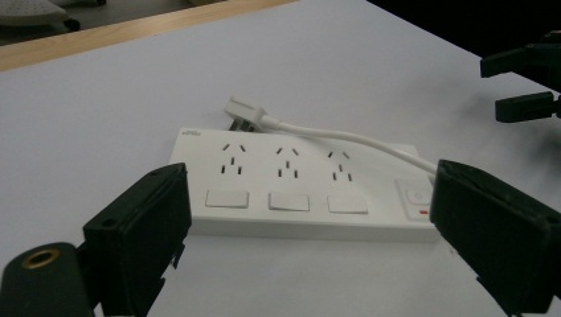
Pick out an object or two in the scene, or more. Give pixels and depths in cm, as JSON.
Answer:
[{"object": "plug", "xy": [241, 115], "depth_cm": 25.5}]

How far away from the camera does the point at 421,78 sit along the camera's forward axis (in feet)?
1.287

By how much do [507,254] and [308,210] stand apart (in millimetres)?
144

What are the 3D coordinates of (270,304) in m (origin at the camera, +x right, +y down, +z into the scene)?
(-0.007, 0.094, 0.185)

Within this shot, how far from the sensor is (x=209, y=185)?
21.1 centimetres

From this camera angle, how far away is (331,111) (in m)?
0.321

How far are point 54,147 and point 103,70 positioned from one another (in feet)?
0.389

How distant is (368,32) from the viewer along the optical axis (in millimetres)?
469

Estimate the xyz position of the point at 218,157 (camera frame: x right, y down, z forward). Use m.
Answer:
(-0.049, -0.001, 0.228)

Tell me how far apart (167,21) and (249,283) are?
40.6cm

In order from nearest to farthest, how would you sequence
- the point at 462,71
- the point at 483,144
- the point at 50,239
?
the point at 50,239 → the point at 483,144 → the point at 462,71

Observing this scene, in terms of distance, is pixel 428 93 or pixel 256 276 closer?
pixel 256 276

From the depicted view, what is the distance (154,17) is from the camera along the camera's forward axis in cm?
43.6

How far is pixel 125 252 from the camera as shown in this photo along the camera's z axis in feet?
0.202

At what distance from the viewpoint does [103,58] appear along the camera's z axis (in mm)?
338

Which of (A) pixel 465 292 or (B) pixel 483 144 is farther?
(B) pixel 483 144

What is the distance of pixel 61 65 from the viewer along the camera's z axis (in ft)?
1.050

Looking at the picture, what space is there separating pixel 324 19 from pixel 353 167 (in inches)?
13.56
